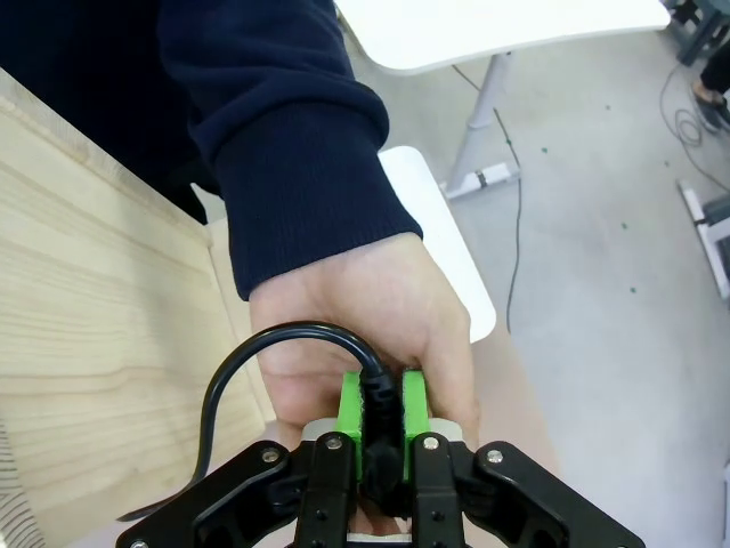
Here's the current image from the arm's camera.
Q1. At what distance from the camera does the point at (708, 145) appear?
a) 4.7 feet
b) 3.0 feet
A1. a) 4.7 feet

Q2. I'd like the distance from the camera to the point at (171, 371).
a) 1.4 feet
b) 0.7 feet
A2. b) 0.7 feet

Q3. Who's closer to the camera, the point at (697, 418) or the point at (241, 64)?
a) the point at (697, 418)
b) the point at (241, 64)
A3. b) the point at (241, 64)

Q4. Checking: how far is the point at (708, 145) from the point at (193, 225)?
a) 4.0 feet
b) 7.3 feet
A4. b) 7.3 feet

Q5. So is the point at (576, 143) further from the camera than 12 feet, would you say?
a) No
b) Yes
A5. a) No

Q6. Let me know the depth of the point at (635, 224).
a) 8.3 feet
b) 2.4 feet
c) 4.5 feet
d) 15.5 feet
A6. c) 4.5 feet

